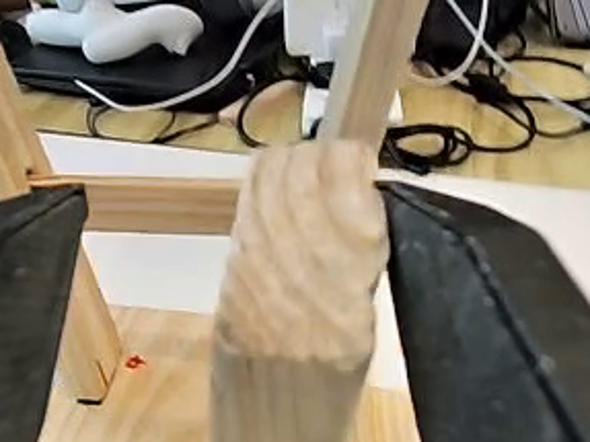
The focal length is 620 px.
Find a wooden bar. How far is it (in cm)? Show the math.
Pixel: (309, 247)
Edge pixels: (213, 369), (361, 392)
Apparent size = √((361 − 213)² + (392 − 369)²) = 150 px
Actual size ≈ 2.2 cm
Distance from the camera = focal length × actual size / apparent size = 620 × 2.2 / 150 = 9.1 cm
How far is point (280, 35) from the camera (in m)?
0.714
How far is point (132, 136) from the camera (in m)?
0.604
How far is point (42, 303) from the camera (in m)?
0.082
